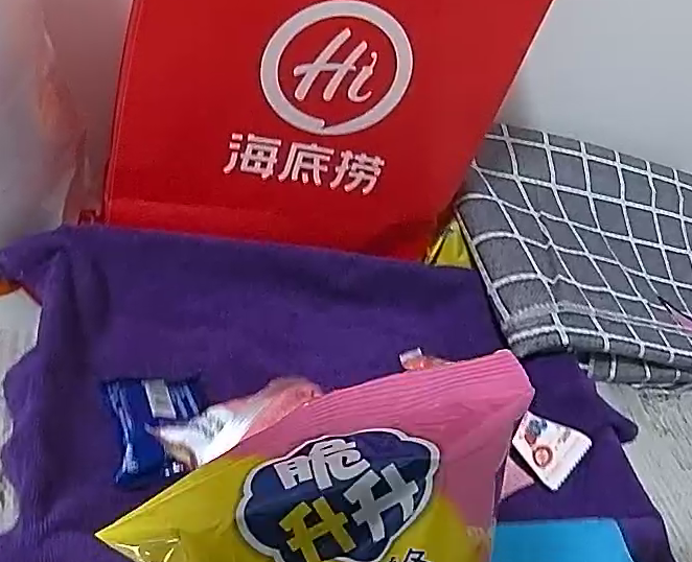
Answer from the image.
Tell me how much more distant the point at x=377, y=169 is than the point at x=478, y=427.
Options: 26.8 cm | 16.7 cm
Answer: 26.8 cm
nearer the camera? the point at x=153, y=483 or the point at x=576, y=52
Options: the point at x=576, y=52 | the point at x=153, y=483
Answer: the point at x=153, y=483
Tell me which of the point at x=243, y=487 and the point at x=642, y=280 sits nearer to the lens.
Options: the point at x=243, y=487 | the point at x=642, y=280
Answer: the point at x=243, y=487
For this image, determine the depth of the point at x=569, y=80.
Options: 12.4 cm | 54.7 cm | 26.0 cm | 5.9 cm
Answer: 54.7 cm
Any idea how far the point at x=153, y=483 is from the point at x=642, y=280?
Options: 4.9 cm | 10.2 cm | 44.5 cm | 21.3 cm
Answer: 44.5 cm
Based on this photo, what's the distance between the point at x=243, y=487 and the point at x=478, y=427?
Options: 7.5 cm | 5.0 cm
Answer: 5.0 cm
